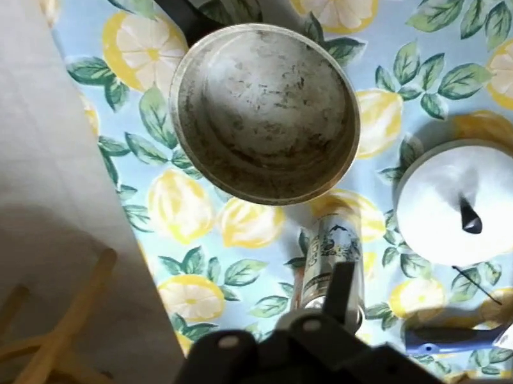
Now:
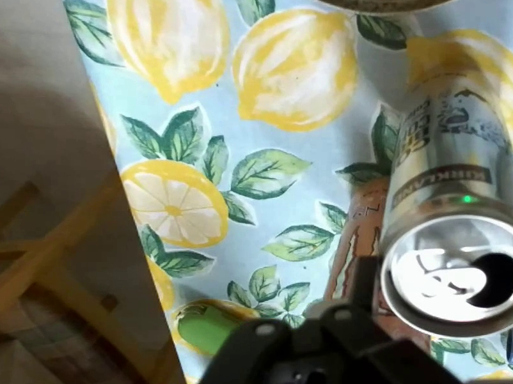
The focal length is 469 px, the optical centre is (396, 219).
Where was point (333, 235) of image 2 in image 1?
[288, 298]
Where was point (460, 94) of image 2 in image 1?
[332, 229]
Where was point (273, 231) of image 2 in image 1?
[252, 302]
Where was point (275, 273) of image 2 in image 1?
[257, 327]
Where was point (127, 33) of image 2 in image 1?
[159, 216]
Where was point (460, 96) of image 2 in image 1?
[332, 230]
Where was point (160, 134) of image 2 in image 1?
[180, 262]
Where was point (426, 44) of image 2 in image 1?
[317, 198]
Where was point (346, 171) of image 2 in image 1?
[288, 263]
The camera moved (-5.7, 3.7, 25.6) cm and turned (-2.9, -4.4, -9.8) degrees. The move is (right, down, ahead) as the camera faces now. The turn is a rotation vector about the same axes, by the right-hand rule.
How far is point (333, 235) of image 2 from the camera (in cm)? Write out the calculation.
Same point in image 1: (288, 298)
Lens distortion: small
With the camera's turn undone = (288, 298) rotated by (2.9, 4.4, 9.8) degrees = (316, 257)
Parallax in y = 257 - 235 = 22 px
Pixels from centre = 257 - 219 = 38 px
Depth = (focal length * move down - pixels from centre * move ahead) / parallax = (469 * 3.7 - 38 * 25.6) / 22 = (1735.3 - 972.8) / 22 = 762.5 / 22 = 34.7 cm
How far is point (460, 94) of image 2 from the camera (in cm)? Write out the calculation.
Same point in image 1: (332, 229)
Lens distortion: small
With the camera's turn undone = (332, 229) rotated by (2.9, 4.4, 9.8) degrees = (369, 197)
Parallax in y = 197 - 94 = 103 px
Pixels from centre = 197 - 219 = -22 px
Depth = (focal length * move down - pixels from centre * move ahead) / parallax = (469 * 3.7 - (-22) * 25.6) / 103 = (1735.3 - (-563.2)) / 103 = 2298.5 / 103 = 22.3 cm
